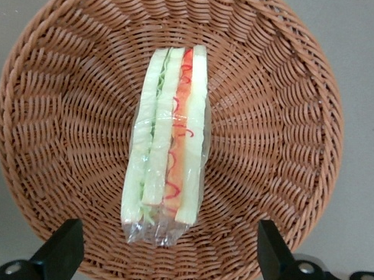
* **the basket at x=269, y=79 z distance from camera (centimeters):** 27.2
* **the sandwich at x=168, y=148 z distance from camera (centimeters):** 19.8
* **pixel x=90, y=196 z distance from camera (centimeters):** 30.9
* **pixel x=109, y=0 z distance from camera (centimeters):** 23.8
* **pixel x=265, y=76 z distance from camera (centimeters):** 27.1
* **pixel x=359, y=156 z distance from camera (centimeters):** 29.6
